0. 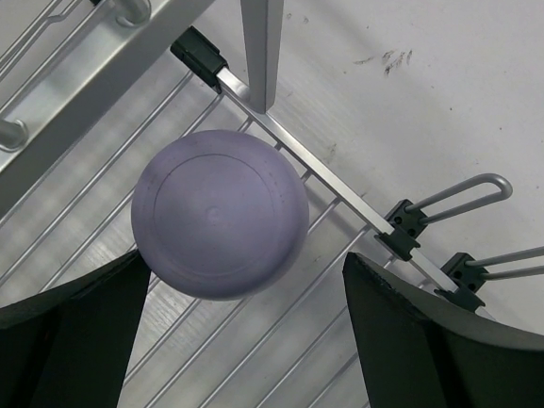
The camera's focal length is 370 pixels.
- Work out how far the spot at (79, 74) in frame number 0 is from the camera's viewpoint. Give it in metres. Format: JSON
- {"answer_m": 0.061}
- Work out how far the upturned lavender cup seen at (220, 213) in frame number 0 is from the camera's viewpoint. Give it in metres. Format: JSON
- {"answer_m": 0.112}
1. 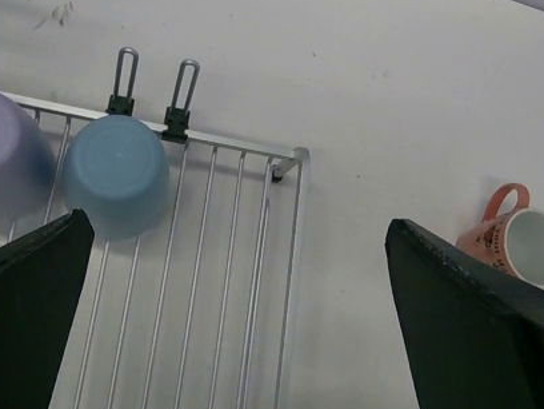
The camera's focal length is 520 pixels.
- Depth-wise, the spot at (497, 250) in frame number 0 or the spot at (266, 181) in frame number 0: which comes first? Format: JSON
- {"answer": "spot at (266, 181) in frame number 0"}
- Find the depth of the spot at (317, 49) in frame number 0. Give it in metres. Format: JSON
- {"answer_m": 0.275}
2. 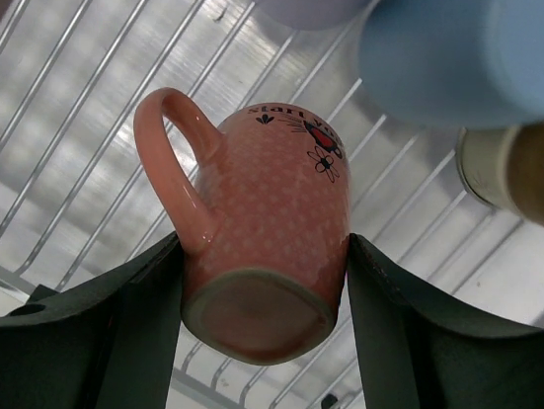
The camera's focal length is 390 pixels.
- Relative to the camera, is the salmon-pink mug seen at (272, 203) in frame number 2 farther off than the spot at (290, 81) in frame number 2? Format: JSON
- {"answer": false}
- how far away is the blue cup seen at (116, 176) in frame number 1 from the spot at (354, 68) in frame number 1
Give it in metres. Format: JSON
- {"answer_m": 0.322}
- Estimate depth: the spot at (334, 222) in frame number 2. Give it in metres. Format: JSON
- {"answer_m": 0.127}
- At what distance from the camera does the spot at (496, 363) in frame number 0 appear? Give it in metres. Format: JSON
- {"answer_m": 0.053}
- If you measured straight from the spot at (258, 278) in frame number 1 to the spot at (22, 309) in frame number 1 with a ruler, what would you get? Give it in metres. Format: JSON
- {"answer_m": 0.365}
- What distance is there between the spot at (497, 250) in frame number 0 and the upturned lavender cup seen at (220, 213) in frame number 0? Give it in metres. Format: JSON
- {"answer_m": 0.238}
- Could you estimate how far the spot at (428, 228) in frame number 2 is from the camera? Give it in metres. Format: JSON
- {"answer_m": 0.289}
